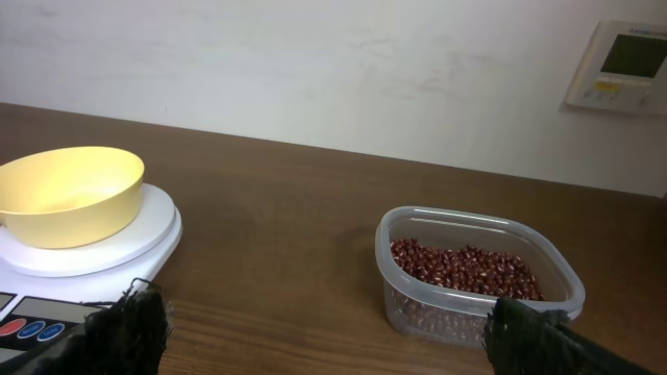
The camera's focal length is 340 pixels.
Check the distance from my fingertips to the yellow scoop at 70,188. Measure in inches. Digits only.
14.3
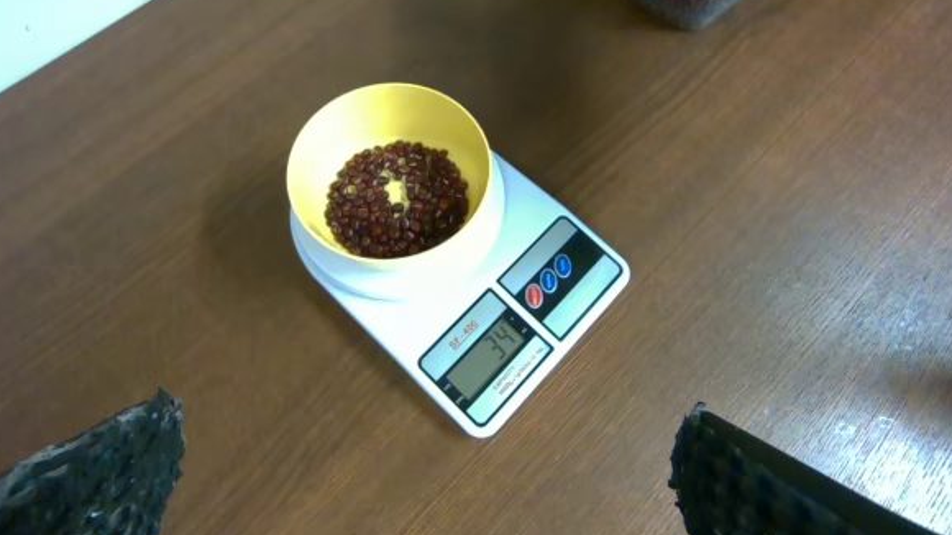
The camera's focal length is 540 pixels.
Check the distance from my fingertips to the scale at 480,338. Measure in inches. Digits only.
9.5
